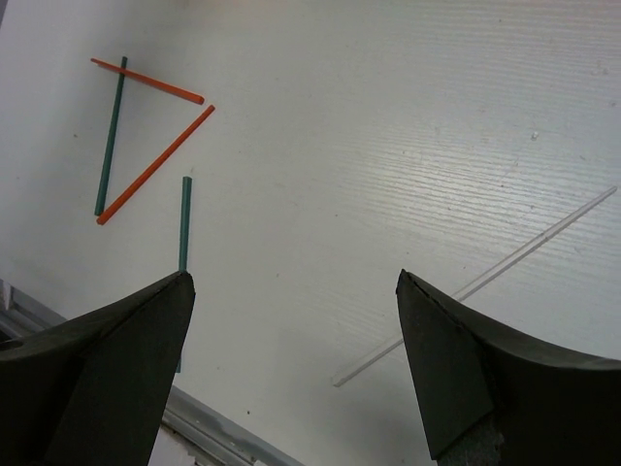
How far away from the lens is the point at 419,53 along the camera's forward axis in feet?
0.98

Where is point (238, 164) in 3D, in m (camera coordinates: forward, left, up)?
(0.357, 0.068, 0.070)

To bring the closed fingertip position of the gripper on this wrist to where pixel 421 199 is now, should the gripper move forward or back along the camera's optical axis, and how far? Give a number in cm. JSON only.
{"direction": "forward", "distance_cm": 13.4}

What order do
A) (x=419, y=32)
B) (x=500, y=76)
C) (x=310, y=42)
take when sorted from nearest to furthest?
(x=500, y=76), (x=419, y=32), (x=310, y=42)

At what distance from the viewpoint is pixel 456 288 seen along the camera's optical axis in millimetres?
266

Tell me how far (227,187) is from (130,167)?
138mm

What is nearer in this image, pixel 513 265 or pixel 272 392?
pixel 513 265

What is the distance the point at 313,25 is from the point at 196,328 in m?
0.30

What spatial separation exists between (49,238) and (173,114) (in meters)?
0.23

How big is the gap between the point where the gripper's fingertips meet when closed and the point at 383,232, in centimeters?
15.8

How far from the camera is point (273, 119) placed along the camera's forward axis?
1.139 ft

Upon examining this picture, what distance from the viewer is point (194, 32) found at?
40.2 centimetres

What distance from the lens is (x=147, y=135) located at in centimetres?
41.3

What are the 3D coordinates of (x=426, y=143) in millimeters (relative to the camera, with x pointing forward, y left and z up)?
(287, -88, 73)

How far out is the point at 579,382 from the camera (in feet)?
0.16

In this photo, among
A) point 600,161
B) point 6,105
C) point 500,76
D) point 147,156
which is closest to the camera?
point 600,161

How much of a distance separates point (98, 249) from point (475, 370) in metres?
0.44

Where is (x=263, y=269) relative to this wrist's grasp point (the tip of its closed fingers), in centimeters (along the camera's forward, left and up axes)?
(18.4, 3.5, -1.0)

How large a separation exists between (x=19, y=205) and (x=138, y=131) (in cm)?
22.6

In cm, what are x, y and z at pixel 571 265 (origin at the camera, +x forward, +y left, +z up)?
(24.0, -16.6, -1.7)

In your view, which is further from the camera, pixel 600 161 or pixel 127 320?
pixel 600 161

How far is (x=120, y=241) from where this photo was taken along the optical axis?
1.350 ft

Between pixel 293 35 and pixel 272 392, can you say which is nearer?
pixel 272 392

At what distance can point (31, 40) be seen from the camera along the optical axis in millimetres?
534

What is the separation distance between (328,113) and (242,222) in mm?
123

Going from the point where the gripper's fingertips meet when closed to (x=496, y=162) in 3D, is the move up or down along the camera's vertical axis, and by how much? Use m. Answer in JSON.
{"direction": "up", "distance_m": 0.070}

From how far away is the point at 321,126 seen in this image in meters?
0.33
